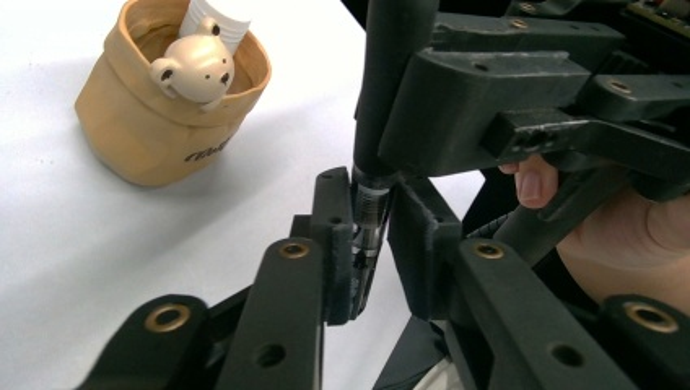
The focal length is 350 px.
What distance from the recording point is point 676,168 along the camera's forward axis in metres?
0.08

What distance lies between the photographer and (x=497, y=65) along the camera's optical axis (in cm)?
6.6

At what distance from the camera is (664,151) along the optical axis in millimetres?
74

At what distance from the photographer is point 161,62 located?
13.2 centimetres

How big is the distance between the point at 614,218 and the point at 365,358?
168 millimetres

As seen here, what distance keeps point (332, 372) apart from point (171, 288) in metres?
0.11

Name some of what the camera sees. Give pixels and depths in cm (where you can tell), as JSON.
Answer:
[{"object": "pen", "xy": [383, 98], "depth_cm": 7.5}, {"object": "small tan pouch", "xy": [150, 122], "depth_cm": 16.4}, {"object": "white tube", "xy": [220, 15]}]

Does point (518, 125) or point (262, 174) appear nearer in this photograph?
point (518, 125)

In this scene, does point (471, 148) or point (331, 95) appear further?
point (331, 95)

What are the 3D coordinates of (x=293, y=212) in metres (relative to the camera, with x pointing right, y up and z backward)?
(-0.038, -0.012, -0.260)

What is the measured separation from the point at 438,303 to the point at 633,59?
0.10 meters

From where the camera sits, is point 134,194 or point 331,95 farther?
point 331,95

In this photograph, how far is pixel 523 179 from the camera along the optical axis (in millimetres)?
149

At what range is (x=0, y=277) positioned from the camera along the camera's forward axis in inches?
5.82

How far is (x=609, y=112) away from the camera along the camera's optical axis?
0.07 metres

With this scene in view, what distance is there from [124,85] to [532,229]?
0.642ft

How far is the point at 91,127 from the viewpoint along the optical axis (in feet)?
0.58

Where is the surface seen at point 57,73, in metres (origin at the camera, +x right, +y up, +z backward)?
(-0.166, 0.070, -0.202)
